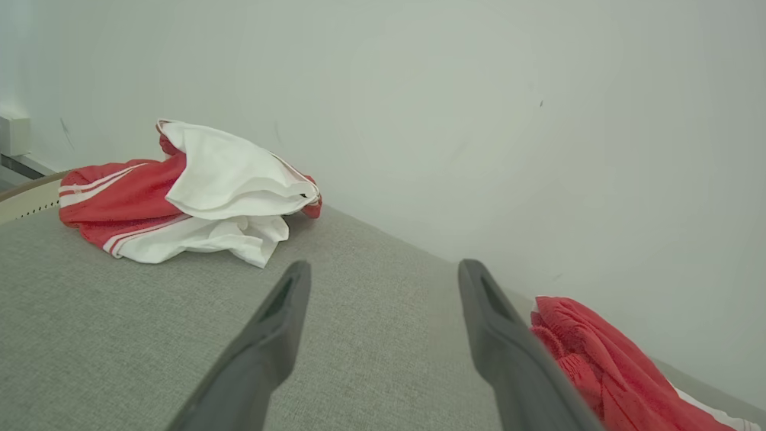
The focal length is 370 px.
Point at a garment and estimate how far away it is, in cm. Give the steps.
Location: (205, 201)
Opposite edges: (187, 250), (192, 125)
Size in pixels = √((192 − 187)² + (250 − 125)²) = 125 px
Actual size ≈ 11.1 cm
Distance = focal length × actual size / size in pixels = 370 × 11.1 / 125 = 32.9 cm
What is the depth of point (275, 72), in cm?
65.3
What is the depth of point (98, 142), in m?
0.782
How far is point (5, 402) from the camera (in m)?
0.187
